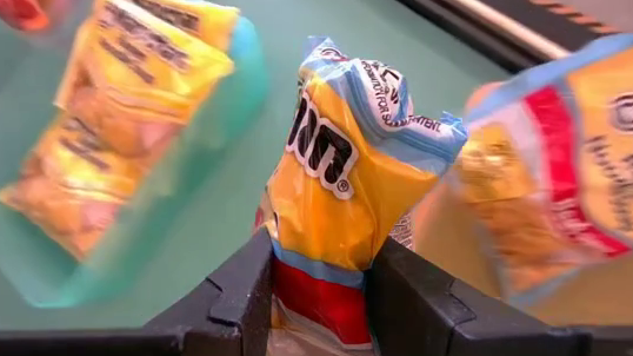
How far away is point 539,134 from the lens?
21.7 cm

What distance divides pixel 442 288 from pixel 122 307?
12.36 inches

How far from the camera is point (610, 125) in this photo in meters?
0.208

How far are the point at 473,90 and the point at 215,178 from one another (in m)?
0.227

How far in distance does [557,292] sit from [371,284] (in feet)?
0.732

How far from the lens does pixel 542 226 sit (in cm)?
22.4

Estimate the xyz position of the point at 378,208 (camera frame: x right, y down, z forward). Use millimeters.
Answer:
(13, 7, 84)

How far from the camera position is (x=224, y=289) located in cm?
6.9

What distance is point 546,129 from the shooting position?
21.5 cm

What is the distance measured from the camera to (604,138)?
20.9cm

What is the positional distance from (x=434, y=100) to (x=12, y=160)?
434 millimetres

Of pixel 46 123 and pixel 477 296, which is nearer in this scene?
pixel 477 296

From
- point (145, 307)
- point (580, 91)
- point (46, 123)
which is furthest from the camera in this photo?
point (46, 123)

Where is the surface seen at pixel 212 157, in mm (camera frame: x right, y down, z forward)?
(-93, -18, 335)

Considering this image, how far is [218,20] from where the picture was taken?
293 millimetres

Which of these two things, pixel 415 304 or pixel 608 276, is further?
pixel 608 276

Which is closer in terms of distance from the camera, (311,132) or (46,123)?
(311,132)

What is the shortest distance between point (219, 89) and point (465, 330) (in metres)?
0.270

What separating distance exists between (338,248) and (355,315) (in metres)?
0.018

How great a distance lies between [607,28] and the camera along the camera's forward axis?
310mm

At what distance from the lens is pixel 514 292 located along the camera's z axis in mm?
248

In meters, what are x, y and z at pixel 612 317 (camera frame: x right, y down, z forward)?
(0.186, 0.088, 0.247)

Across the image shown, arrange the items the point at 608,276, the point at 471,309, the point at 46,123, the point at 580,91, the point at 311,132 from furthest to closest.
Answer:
the point at 46,123, the point at 608,276, the point at 580,91, the point at 311,132, the point at 471,309
